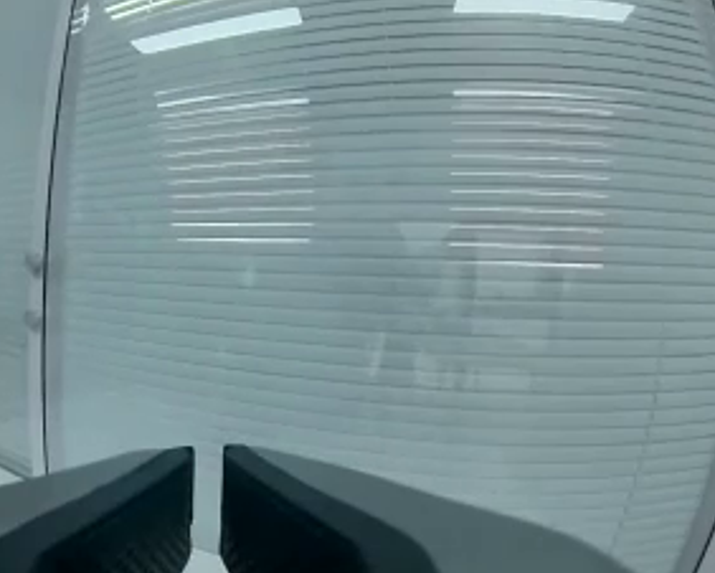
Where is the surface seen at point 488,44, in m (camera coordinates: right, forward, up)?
(0.222, 0.556, 0.362)

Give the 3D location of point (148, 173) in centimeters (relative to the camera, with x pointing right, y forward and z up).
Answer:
(-35.2, 57.7, 20.0)

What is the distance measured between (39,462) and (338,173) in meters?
0.85

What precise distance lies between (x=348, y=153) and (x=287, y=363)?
331 millimetres

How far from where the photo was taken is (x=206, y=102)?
1.869 feet

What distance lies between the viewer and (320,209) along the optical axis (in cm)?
57.1

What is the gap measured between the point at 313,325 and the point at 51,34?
866 mm

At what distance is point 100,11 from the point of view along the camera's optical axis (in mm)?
567

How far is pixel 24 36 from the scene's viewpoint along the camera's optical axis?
57.6cm

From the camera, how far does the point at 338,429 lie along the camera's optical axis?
0.58m

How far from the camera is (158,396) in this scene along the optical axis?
588 millimetres

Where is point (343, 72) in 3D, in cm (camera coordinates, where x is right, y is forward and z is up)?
(-0.5, 56.3, 33.2)

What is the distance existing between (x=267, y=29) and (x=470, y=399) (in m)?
0.67

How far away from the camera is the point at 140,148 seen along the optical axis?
1.887 ft

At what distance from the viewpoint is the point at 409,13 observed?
55.8 cm

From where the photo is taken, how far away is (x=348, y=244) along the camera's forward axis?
1.874ft

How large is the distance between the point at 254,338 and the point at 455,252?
12.67 inches

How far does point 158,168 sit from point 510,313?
601 millimetres
